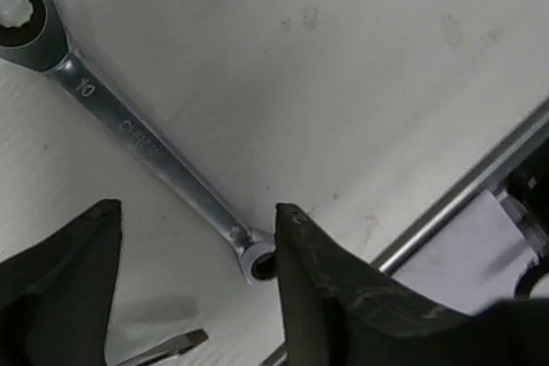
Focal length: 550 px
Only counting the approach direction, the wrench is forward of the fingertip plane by 24mm.
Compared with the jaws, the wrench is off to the left.
